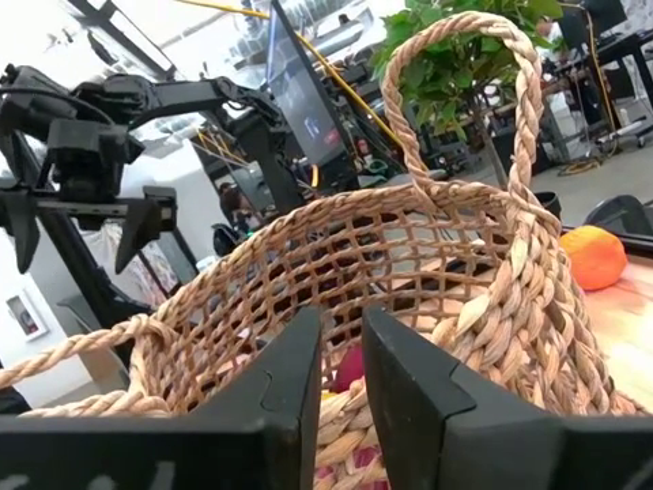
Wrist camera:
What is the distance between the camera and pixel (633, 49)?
3834mm
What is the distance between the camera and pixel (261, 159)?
758mm
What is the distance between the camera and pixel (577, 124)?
4253mm
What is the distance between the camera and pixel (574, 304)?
226mm
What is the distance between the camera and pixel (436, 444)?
63mm
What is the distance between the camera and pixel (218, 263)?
367mm
